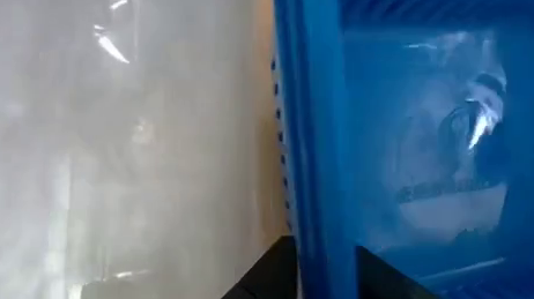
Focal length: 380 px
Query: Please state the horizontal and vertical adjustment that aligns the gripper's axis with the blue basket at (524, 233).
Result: 4.4 inches to the right, 1.1 inches down
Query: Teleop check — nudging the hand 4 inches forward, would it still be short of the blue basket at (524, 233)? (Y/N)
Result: N
